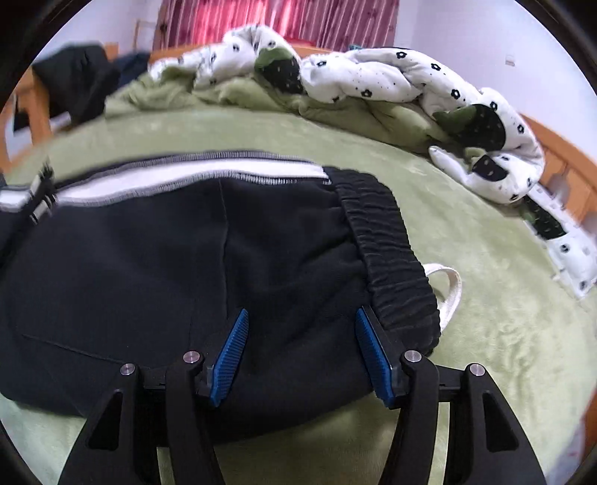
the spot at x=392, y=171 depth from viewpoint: 366 mm.
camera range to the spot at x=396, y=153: 462 mm.
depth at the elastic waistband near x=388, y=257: 127 mm.
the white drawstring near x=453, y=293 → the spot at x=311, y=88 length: 548 mm.
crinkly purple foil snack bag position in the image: No crinkly purple foil snack bag in view.
